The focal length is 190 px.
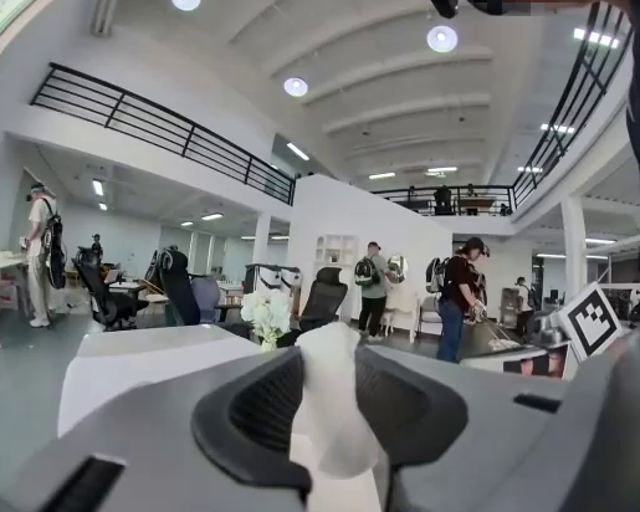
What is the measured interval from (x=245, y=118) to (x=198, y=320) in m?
4.490

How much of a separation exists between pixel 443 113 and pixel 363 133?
110.92 inches

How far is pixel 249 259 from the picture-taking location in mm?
7058

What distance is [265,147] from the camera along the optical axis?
439.4cm

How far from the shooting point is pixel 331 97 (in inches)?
185.10

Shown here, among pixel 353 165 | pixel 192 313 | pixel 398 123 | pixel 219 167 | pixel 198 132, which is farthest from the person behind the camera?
pixel 353 165

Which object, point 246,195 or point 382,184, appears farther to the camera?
point 382,184

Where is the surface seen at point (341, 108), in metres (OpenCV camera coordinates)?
(0.643, -4.766, 5.120)

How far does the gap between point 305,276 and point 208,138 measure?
369.9cm

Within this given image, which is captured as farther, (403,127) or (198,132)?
(403,127)

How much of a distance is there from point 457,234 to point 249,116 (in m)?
6.049

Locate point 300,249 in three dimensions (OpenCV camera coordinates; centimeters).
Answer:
(-51.2, -17.7, 478.7)

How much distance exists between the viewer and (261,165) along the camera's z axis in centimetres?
438.5

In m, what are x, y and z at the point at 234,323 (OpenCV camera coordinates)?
(-0.839, 0.658, 1.685)

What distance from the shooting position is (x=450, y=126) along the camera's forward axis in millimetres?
4790

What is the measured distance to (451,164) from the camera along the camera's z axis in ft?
20.646

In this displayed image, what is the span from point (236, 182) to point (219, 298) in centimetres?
265.9

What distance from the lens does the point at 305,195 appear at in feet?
16.484

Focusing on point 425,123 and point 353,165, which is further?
point 353,165

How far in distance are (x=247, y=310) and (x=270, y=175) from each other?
15.426 feet

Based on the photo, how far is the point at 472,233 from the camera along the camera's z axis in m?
3.989

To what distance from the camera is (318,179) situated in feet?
15.878

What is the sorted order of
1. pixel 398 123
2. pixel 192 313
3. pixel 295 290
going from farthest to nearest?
pixel 398 123, pixel 295 290, pixel 192 313
